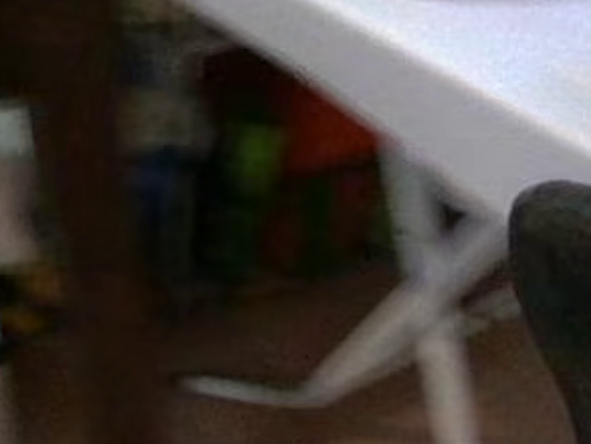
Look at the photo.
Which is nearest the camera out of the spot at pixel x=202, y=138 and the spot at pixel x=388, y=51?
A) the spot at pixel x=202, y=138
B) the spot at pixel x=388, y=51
B
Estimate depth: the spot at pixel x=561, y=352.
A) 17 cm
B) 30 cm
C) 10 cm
C
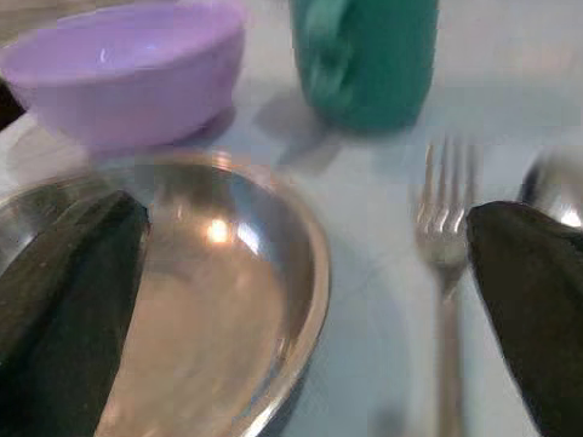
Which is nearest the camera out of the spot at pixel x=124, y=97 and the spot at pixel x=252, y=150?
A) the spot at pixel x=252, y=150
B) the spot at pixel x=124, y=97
B
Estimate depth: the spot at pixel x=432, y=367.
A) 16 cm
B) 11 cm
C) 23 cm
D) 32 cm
A
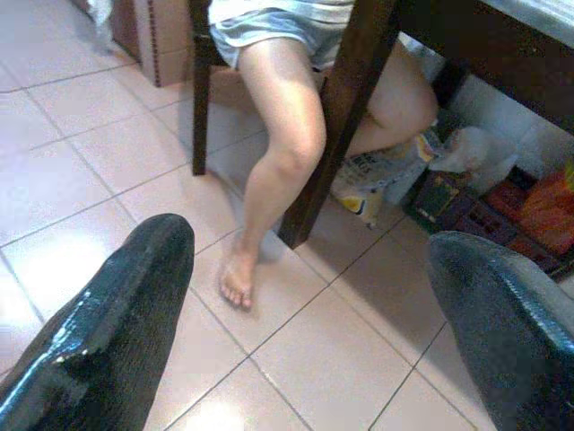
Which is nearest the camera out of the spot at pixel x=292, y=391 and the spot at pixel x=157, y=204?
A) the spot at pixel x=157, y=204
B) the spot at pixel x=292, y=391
B
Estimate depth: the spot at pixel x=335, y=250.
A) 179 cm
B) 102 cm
B
